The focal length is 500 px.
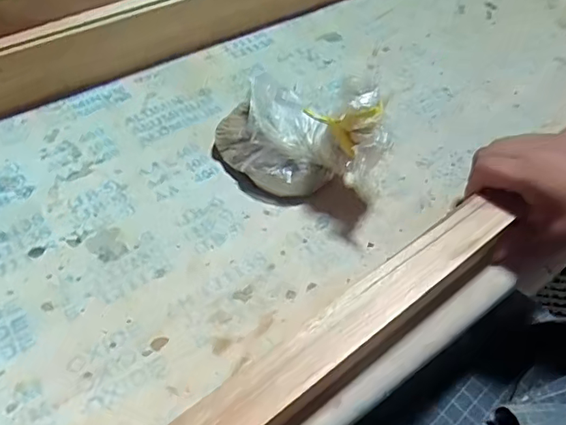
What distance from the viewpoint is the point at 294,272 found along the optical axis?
1.331 ft

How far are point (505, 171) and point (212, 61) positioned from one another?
0.35 metres

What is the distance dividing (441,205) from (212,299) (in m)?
0.22

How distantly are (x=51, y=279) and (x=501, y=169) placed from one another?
36.5 cm

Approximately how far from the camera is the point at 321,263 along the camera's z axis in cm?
41.3

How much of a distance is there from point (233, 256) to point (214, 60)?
0.896 feet

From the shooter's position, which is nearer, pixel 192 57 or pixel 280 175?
pixel 280 175

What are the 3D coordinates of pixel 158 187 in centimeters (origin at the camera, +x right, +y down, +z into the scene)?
(-11.5, -2.3, 46.4)

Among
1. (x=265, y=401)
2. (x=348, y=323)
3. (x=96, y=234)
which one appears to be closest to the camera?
(x=265, y=401)

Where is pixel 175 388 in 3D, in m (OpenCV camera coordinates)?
(-0.075, 0.122, 0.347)

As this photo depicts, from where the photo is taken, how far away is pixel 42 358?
0.36 meters

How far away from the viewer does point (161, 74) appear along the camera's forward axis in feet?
1.88

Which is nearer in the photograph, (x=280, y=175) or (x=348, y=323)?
(x=348, y=323)

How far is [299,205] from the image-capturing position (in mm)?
445

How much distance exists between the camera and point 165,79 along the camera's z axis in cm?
56.2

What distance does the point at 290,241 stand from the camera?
425mm

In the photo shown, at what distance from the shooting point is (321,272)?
0.41 m

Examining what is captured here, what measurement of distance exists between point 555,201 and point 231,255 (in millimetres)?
254

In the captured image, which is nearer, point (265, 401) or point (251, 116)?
point (265, 401)

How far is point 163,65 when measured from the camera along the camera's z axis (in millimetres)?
588

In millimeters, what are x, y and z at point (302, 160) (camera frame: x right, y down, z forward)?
(17, -45, 433)

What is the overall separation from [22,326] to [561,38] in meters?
0.68

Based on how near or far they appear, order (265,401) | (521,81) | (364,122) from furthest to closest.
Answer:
(521,81), (364,122), (265,401)
